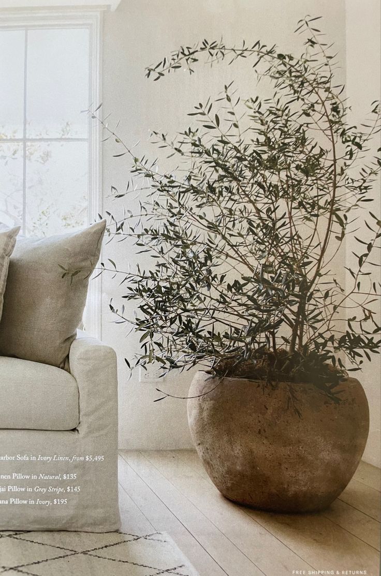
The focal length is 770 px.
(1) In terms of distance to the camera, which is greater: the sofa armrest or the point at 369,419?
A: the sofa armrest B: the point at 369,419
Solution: A: the sofa armrest
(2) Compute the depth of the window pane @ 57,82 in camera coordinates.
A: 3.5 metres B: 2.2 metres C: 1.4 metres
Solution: A: 3.5 metres
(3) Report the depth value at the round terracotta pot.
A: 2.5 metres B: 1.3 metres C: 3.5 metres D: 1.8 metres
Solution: A: 2.5 metres
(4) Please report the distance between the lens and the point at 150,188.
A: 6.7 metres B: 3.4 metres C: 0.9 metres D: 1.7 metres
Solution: B: 3.4 metres
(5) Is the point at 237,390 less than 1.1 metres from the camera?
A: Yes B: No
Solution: B: No
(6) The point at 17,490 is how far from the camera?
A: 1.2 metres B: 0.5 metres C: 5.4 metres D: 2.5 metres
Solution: D: 2.5 metres
